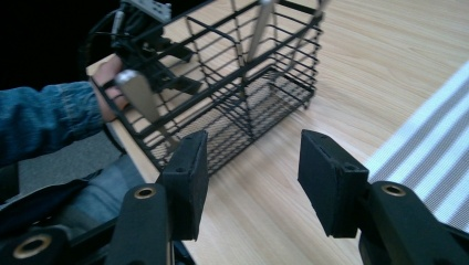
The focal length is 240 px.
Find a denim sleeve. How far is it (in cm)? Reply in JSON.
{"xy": [51, 117], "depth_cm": 31.3}
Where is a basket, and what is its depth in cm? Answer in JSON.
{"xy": [259, 96], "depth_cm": 34.6}
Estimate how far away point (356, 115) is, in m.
0.301
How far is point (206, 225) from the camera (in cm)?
24.7
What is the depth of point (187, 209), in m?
0.072
